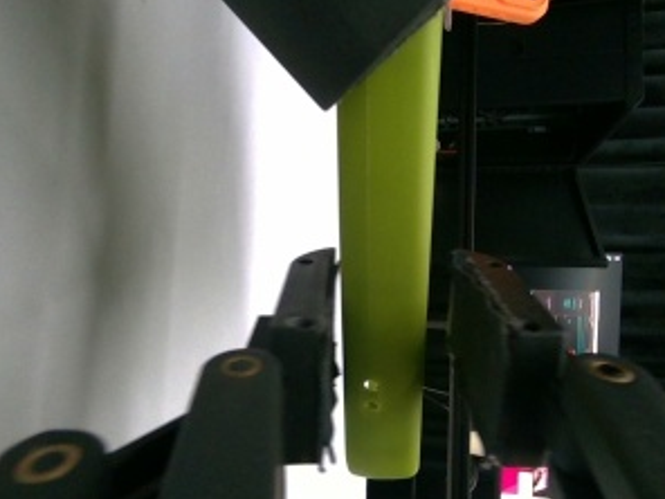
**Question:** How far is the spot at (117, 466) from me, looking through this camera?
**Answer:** Somewhere near 6 centimetres.

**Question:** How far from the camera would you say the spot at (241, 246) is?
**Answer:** 20 centimetres.

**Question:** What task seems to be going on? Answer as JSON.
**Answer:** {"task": "grasping or holding an object with a gripper", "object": "long green item"}

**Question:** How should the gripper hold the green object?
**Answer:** Grip its two long sides gently

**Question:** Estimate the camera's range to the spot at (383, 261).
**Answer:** The camera is 9 centimetres from the spot at (383, 261).

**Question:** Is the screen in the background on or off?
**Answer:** On

